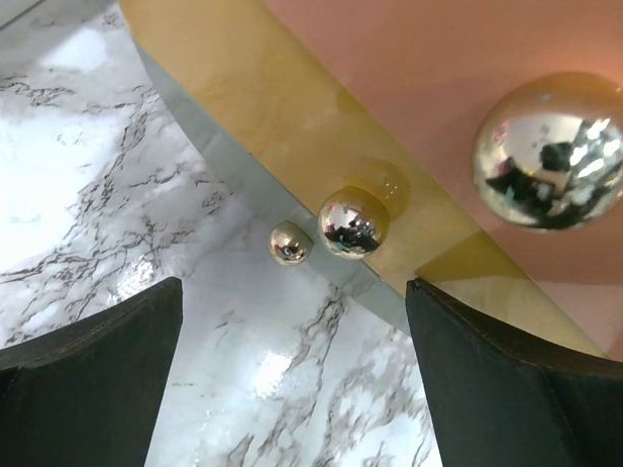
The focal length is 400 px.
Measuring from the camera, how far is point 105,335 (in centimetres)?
9.3

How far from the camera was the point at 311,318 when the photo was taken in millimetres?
253

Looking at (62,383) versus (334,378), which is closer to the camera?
(62,383)

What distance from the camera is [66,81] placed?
0.732 ft

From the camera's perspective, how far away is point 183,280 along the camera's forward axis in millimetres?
226

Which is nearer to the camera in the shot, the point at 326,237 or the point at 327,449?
the point at 326,237

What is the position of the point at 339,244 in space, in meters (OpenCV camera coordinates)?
(0.009, 0.003, 0.128)

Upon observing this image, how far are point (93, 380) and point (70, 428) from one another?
0.42 inches

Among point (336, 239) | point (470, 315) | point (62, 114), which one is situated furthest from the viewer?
point (62, 114)

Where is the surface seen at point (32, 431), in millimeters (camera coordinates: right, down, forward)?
(-49, 35, 69)

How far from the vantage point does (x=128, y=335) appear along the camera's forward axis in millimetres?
105

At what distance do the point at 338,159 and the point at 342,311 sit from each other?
0.498 ft

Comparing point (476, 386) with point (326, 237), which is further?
point (326, 237)

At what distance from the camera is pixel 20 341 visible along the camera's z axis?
0.190 m

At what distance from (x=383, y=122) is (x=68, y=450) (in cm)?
10.9

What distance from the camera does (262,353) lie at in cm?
23.6

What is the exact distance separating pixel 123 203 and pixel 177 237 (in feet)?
0.113

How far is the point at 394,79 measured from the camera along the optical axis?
4.12 inches

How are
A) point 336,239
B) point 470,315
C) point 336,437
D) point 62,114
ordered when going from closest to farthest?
1. point 470,315
2. point 336,239
3. point 62,114
4. point 336,437

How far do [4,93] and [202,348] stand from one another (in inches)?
6.82

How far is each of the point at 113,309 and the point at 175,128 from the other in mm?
162

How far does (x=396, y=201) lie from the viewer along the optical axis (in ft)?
0.432

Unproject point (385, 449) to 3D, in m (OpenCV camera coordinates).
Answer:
(0.048, 0.141, 0.255)
